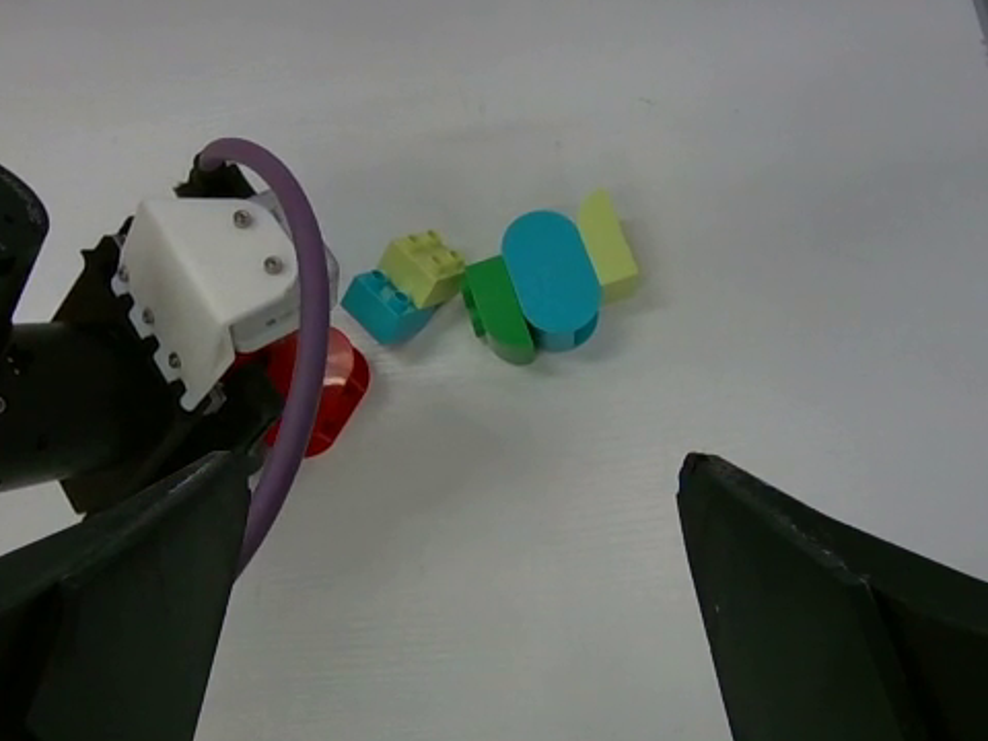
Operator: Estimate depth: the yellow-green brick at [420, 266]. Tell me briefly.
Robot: In this image, the depth of the yellow-green brick at [420, 266] is roughly 0.384 m.
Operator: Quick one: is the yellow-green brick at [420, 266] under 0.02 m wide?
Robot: No
